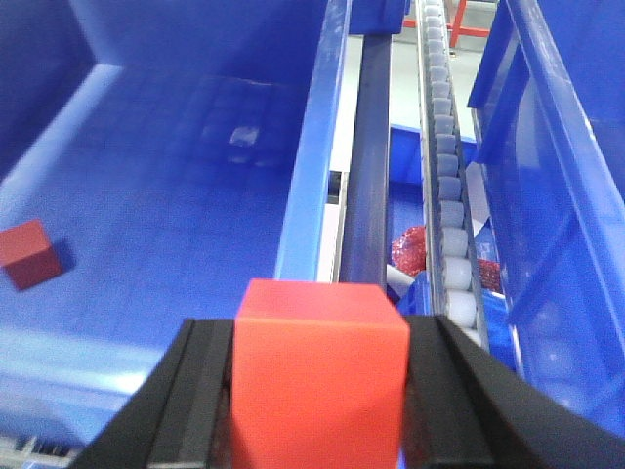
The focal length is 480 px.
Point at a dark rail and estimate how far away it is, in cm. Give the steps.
Pixel: (367, 166)
Endpoints: (350, 160), (387, 161)
Size in pixels = √((387 − 350)² + (161 − 160)²) = 37 px
Actual size ≈ 3.9 cm
Distance from the camera = focal length × actual size ÷ size in pixels = 480 × 3.9 ÷ 37 = 50.6 cm
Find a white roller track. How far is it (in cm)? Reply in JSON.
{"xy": [447, 187], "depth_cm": 53.3}
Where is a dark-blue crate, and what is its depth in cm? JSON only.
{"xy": [176, 166], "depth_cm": 50.1}
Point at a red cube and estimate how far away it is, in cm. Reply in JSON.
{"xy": [316, 386], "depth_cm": 9.1}
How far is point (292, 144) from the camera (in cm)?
53.2
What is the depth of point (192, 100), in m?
0.574
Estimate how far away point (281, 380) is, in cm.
9.1
